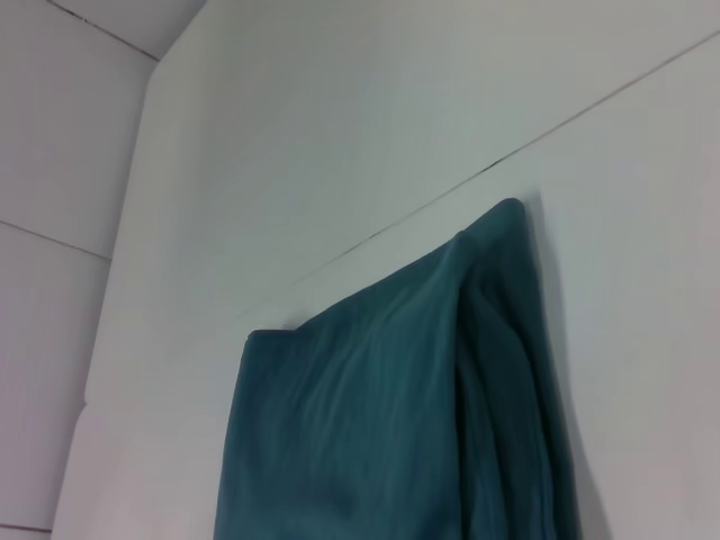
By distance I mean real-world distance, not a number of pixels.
line length pixel (422, 89) to pixel (522, 452): 11.7 in.
farther from lens, pixel (280, 162) or pixel (181, 164): Pixel (181, 164).
more distant: pixel (522, 452) or pixel (46, 239): Pixel (46, 239).
